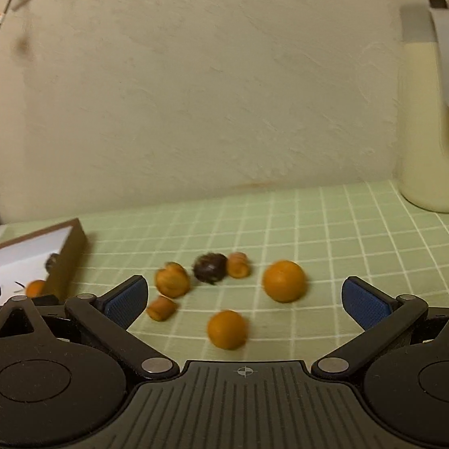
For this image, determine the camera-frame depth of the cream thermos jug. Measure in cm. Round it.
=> Approximately 28 centimeters.
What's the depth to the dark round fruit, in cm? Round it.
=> Approximately 31 centimeters.
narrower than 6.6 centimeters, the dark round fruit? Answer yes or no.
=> Yes.
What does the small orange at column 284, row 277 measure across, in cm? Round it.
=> Approximately 4 centimeters.
